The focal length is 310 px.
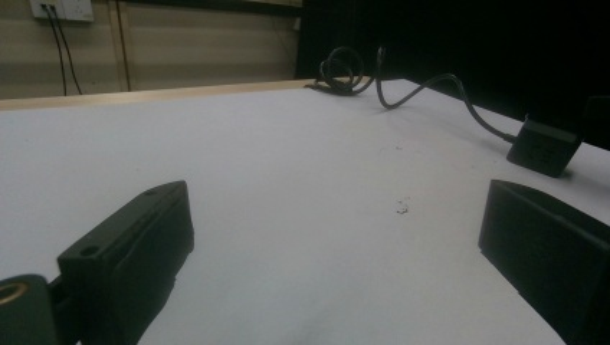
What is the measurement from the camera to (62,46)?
115.1cm

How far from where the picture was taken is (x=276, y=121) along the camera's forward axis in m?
0.385

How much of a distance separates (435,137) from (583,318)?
0.385 meters

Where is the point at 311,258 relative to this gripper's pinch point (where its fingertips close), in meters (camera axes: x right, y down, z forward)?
(-0.006, 0.049, 0.089)

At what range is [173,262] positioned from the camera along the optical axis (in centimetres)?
7.9

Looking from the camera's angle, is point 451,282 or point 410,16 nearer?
point 451,282

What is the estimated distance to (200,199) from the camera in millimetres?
236

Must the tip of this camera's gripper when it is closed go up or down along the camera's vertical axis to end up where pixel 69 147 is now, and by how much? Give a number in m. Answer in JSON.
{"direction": "up", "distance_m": 0.028}

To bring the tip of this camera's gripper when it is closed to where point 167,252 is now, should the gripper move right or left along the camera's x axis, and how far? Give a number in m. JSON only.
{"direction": "left", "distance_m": 0.044}

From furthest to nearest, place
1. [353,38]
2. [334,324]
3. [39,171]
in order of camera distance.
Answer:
[353,38], [39,171], [334,324]

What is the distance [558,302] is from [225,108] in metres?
0.379

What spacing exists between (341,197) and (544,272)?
195 millimetres

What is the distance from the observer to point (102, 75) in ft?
4.242

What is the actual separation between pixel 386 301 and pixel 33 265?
19.6cm

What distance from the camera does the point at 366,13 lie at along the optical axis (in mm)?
1030

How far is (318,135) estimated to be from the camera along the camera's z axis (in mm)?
367

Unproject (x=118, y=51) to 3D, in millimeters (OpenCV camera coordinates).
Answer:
(-768, -503, 1284)

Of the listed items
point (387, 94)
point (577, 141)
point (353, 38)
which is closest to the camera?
point (577, 141)

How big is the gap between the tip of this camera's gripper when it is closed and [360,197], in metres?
0.162

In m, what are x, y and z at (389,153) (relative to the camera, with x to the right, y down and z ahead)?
(0.098, -0.022, 0.357)

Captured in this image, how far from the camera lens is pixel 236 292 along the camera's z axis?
0.561 feet

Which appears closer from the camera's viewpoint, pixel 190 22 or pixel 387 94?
pixel 387 94

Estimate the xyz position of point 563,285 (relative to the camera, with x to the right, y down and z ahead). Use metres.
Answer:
(0.057, 0.025, 0.067)

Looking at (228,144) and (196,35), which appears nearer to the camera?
(228,144)

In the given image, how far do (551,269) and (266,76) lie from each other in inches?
71.63

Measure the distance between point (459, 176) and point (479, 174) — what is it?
29mm

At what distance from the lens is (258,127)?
363mm
